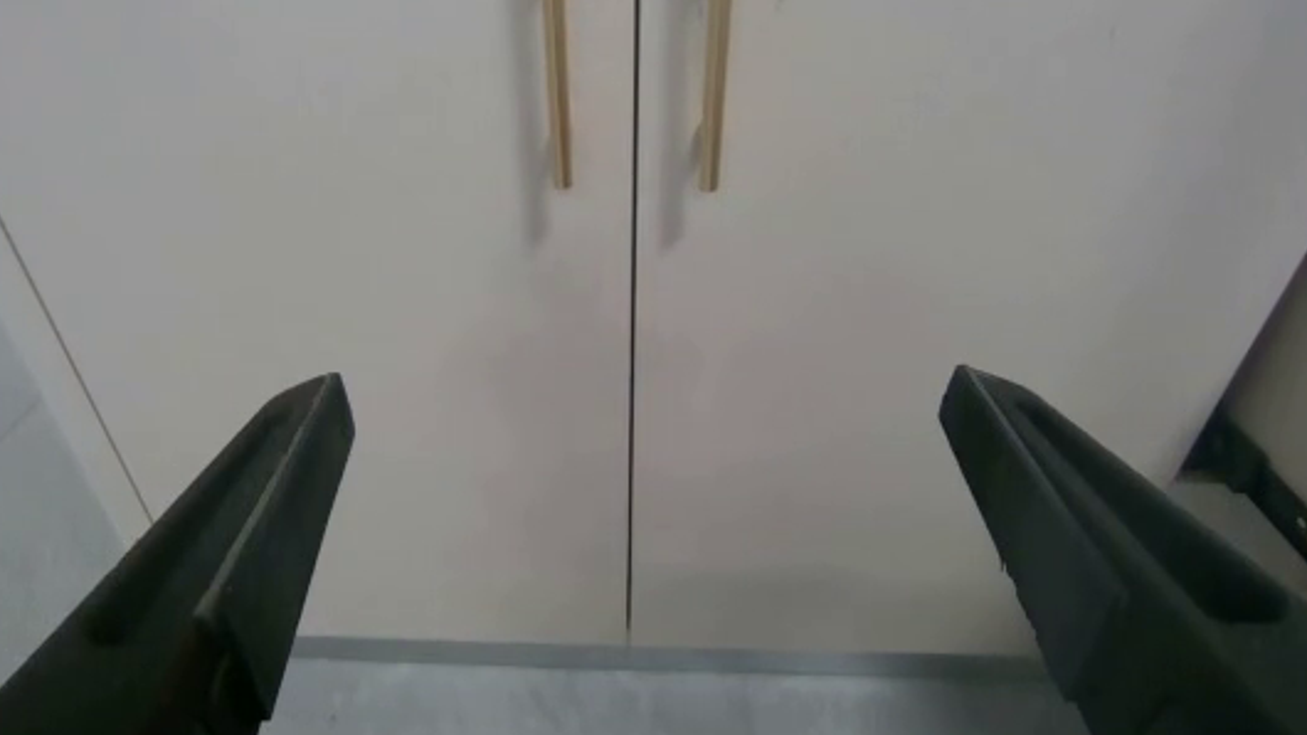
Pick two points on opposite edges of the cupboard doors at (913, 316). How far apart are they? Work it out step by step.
True size ≈ 40.0 cm
Edge pixels: (639, 316), (1266, 316)
Size in pixels = 1266 - 639 = 627 px
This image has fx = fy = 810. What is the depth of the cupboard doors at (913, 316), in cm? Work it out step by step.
Distance from the camera = focal length * true size / size in pixels = 810 * 40.0 / 627 = 51.7 cm
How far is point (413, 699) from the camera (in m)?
0.850
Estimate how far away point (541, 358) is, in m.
0.559
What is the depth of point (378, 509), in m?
0.663
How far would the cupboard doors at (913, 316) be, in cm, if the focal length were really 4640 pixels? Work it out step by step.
Distance from the camera = focal length * true size / size in pixels = 4640 * 40.0 / 627 = 296.0 cm
